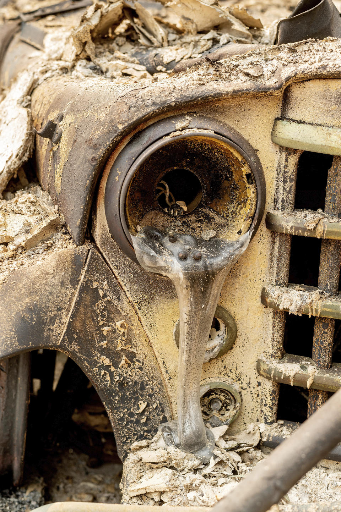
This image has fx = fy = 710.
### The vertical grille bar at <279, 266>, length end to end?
around 14.1 inches

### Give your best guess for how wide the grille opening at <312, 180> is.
around 1.7 inches

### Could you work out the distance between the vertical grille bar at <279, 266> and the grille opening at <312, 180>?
around 6.6 inches

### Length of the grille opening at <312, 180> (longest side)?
around 3.2 inches

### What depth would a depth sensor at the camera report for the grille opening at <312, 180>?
around 40.5 inches

